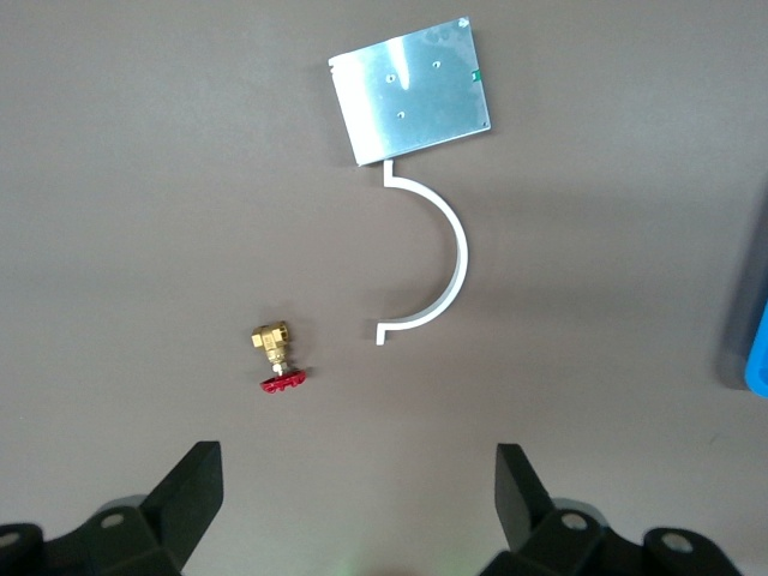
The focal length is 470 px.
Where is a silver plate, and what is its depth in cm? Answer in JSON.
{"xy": [411, 90], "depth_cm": 42.5}
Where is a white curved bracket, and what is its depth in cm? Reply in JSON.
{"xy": [462, 255], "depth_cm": 48.4}
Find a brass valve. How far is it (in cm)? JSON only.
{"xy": [277, 354], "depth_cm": 52.4}
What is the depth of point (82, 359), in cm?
55.6
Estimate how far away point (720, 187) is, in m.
0.481
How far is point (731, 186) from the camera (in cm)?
48.0
